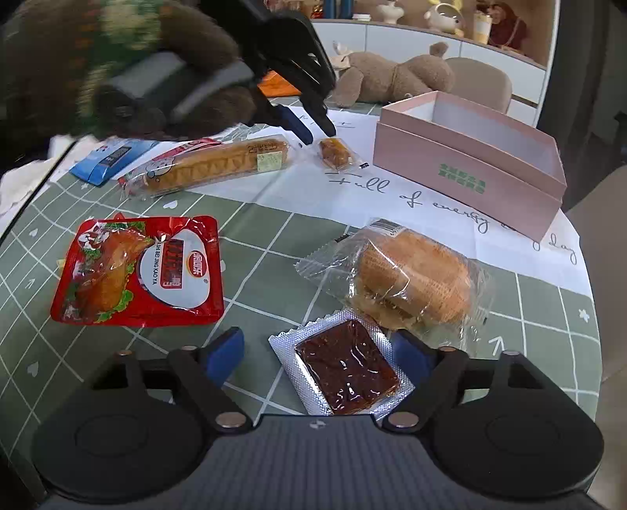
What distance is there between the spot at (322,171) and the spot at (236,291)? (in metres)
0.167 metres
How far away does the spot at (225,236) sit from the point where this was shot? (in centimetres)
22.2 centimetres
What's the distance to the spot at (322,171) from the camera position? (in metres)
0.292 metres
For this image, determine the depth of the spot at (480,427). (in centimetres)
4.8 centimetres
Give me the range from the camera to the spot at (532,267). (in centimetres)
20.1 centimetres
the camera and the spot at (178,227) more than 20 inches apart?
no
